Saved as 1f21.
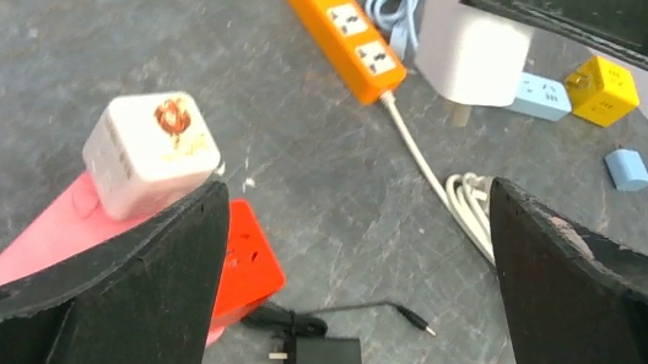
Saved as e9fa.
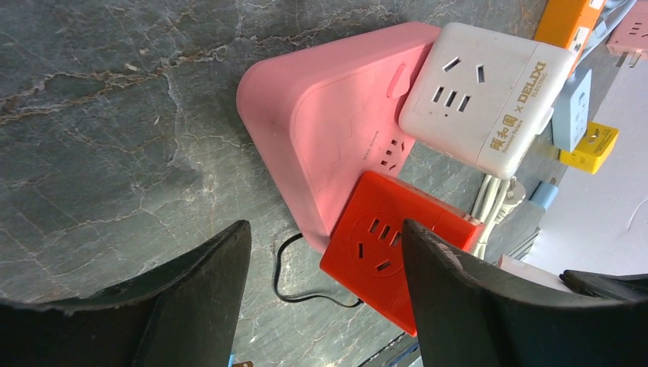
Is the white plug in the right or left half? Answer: Right.
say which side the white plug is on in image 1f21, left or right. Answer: Left.
